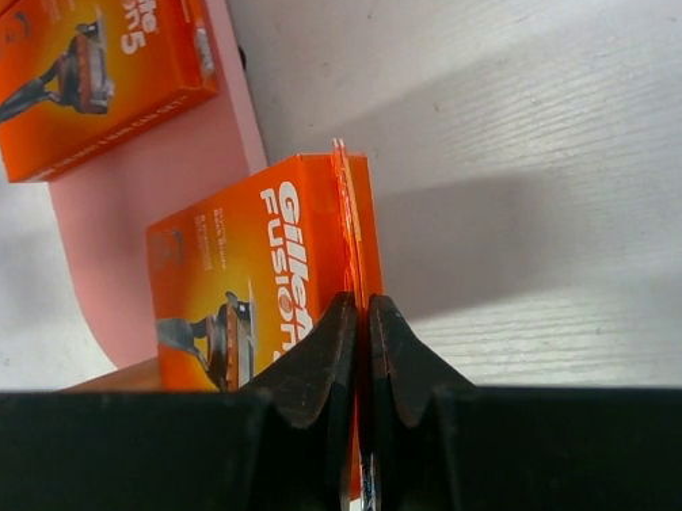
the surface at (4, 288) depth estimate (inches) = 19
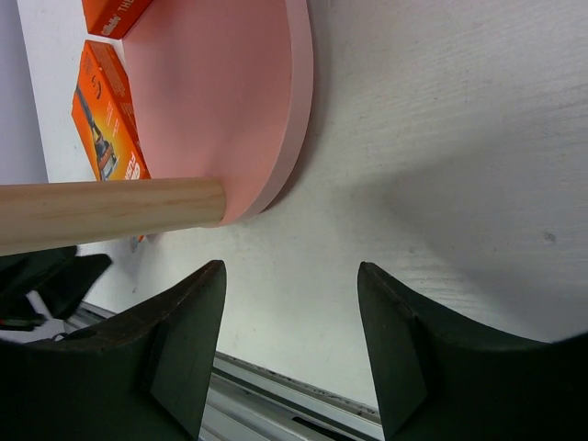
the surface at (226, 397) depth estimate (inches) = 12
